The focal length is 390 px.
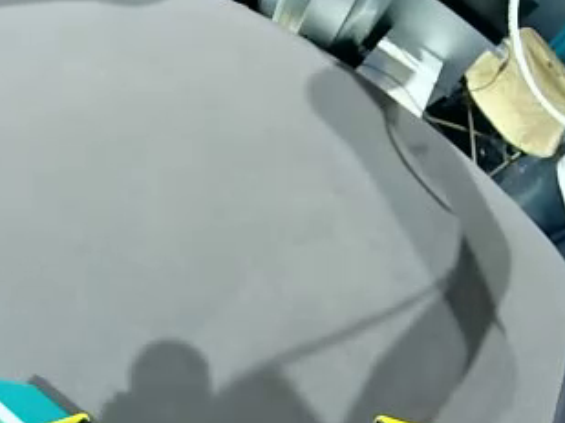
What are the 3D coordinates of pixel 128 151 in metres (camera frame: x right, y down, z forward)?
(-0.170, -0.073, 0.410)

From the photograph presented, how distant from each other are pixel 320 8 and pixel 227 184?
64.4 centimetres

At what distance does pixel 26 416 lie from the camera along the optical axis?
16.8cm

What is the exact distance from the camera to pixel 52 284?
0.32 metres

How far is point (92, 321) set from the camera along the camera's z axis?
0.32 metres

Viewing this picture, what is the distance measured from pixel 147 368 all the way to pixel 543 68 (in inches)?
79.49

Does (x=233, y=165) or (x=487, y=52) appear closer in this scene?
(x=233, y=165)

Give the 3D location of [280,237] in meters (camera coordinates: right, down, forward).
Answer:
(-0.002, 0.028, 0.418)

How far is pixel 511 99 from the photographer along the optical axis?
160.8 cm

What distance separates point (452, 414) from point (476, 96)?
59.98 inches

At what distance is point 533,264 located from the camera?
554mm

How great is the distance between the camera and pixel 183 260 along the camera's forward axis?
37.2 cm

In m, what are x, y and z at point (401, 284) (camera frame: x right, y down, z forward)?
(0.143, 0.083, 0.442)

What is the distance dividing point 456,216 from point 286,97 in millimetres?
292

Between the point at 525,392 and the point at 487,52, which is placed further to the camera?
the point at 487,52

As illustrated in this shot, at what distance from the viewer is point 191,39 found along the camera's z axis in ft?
1.73

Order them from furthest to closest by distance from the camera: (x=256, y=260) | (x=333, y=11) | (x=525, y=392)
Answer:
(x=333, y=11) > (x=525, y=392) > (x=256, y=260)

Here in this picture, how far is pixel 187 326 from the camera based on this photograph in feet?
1.13

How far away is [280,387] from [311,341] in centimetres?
5.8

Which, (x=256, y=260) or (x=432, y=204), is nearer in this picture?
(x=256, y=260)

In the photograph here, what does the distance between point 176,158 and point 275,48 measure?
26.5cm

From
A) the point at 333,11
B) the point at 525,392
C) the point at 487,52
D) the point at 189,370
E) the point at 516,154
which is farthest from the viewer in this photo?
the point at 516,154

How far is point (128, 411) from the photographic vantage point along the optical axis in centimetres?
28.9
